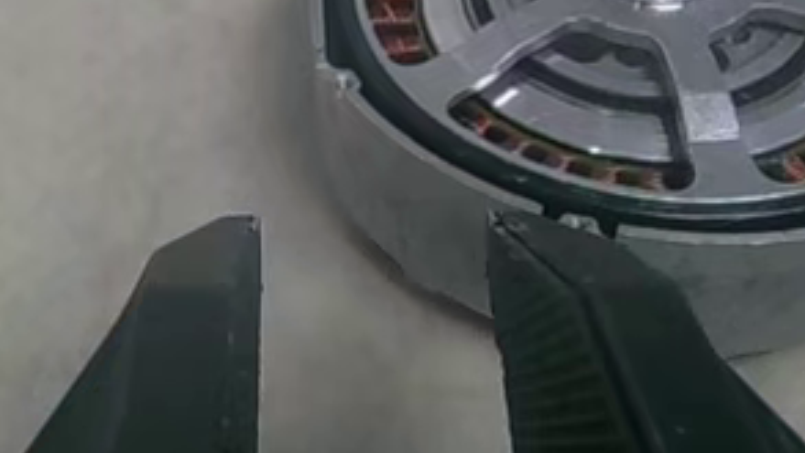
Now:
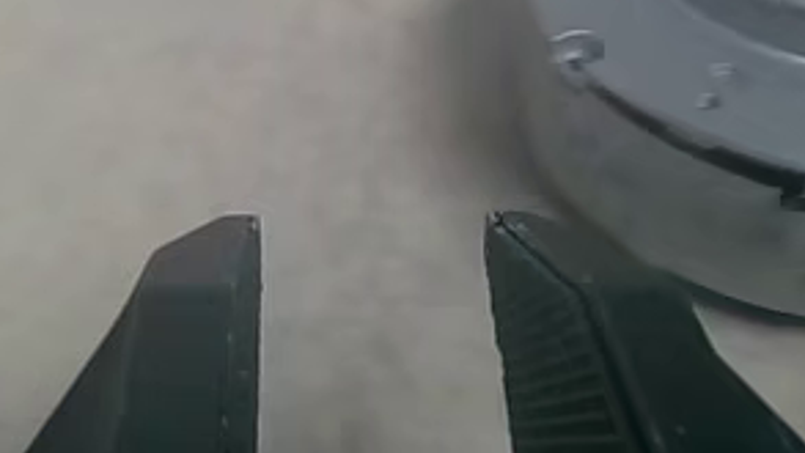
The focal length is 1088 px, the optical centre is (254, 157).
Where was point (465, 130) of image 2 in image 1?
[271, 140]
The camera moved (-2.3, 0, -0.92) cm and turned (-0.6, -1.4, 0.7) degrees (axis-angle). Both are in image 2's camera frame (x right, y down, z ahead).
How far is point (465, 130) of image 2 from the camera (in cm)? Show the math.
Match in image 1: (271, 140)
Lens distortion: small
Corrected for the turn = (271, 140) rotated by (0.6, 1.4, -0.7) degrees = (297, 128)
Shift in x = 297 − 465 = -168 px
Pixels from centre = 297 − 254 = 43 px
Depth = (focal length × move right − pixels from centre × move ahead) ÷ shift = (1088 × (-2.3) − 43 × (-0.92)) ÷ (-168) = (-2502.4 − (-39.56)) ÷ (-168) = -2462.84 ÷ (-168) = 14.7 cm
